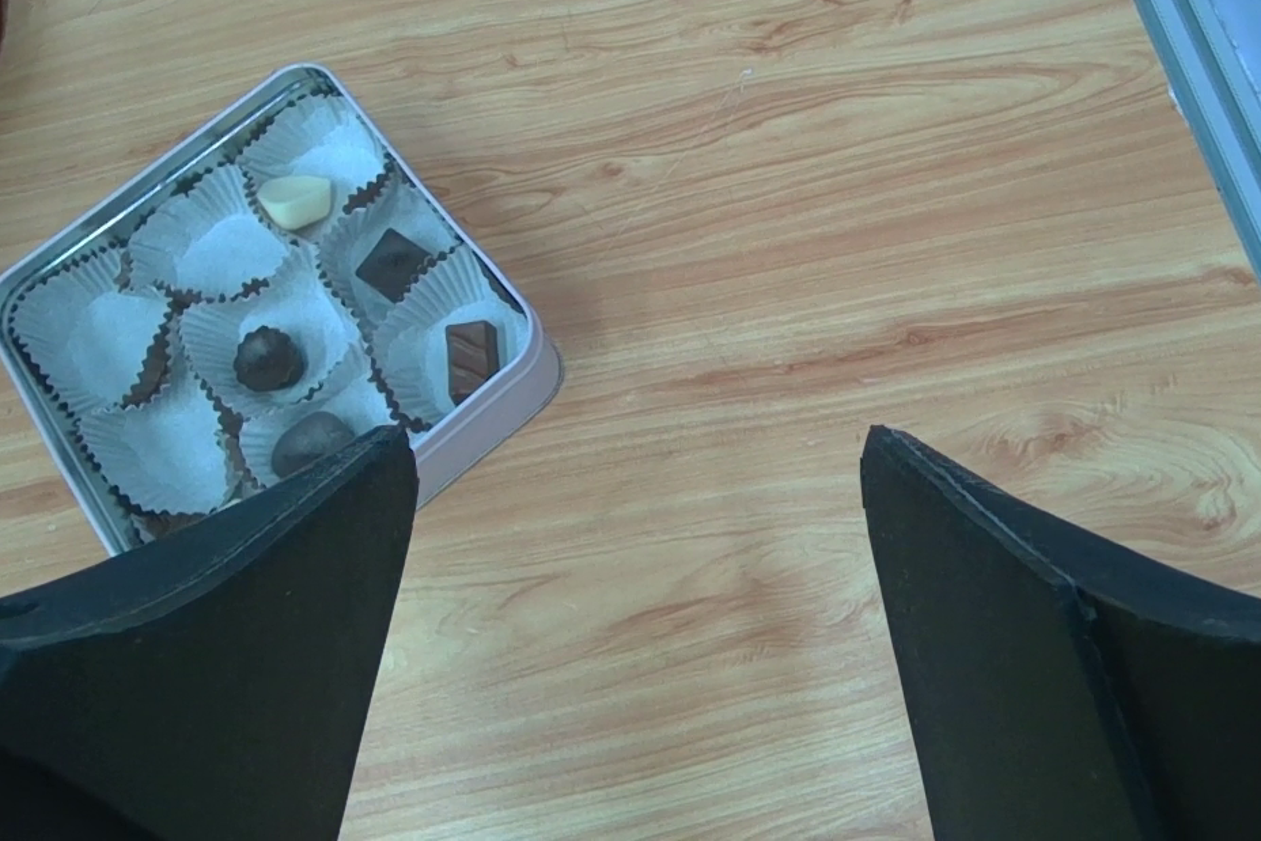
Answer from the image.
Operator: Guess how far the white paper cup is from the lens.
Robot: 15.3 inches
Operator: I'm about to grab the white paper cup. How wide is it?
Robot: 2.4 inches
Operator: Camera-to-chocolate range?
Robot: 15.4 inches
